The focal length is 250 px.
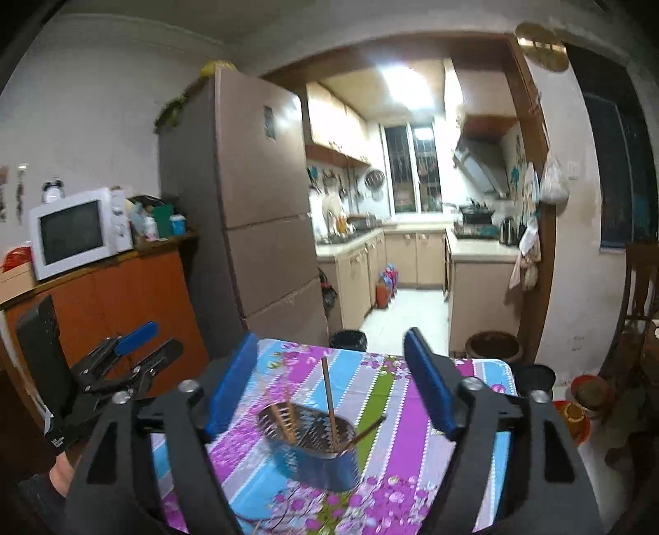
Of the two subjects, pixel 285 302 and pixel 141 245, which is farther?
pixel 285 302

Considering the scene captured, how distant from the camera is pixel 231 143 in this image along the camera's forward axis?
816 mm

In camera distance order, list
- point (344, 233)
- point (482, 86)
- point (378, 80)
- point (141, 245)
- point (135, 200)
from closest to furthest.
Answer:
1. point (141, 245)
2. point (135, 200)
3. point (482, 86)
4. point (378, 80)
5. point (344, 233)

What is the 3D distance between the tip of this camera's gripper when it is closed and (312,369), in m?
0.56

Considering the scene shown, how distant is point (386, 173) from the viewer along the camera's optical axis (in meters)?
3.26

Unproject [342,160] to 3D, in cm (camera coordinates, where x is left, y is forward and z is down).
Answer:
(-13.2, 269.1, -128.1)

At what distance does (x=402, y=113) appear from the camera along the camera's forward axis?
280.6cm

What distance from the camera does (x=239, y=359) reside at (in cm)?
9.8

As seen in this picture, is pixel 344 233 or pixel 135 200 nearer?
pixel 135 200

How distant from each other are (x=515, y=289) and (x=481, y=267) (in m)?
0.29

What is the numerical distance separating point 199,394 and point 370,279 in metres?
2.47

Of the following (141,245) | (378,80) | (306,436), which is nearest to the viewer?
(306,436)

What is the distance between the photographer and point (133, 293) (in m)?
0.72

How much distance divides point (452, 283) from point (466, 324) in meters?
0.32

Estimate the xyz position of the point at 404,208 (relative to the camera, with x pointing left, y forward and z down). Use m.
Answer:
(-1.034, 3.371, -0.899)

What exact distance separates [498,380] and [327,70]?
1799 mm

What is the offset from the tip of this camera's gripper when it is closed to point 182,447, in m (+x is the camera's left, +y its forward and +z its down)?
(0.043, -0.080, 0.013)

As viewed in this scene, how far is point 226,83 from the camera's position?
0.73 meters

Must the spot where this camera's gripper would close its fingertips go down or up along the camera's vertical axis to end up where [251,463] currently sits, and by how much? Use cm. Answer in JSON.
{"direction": "down", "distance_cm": 31.7}

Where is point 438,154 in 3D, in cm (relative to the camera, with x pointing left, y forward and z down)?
(-145.5, 295.5, -159.8)

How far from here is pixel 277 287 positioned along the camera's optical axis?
3.595 feet

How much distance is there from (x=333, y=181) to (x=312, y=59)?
183.2 cm

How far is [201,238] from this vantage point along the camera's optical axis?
37.92 inches

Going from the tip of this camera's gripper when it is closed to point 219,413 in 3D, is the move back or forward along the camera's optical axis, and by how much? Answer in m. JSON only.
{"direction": "back", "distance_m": 0.058}

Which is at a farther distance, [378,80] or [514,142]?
[378,80]

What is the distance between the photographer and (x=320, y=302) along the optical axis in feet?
4.64

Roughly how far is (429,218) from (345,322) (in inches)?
81.98
